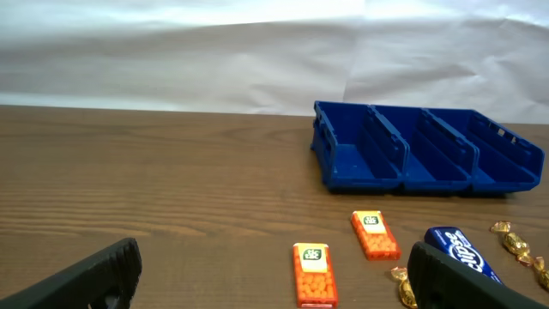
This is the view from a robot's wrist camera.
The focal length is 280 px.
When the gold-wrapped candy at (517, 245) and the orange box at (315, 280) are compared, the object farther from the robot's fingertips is the gold-wrapped candy.
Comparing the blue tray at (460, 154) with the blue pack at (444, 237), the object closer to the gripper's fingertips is the blue pack.
